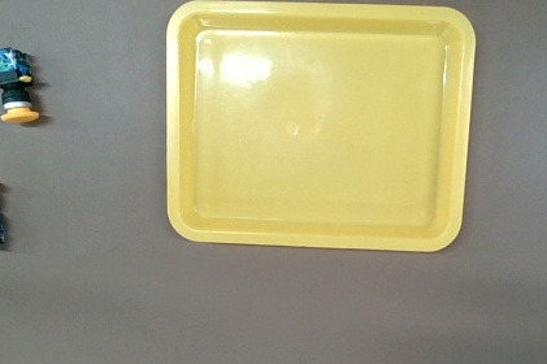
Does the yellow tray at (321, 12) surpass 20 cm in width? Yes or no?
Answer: Yes
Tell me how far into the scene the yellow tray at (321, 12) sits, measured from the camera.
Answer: 545 mm
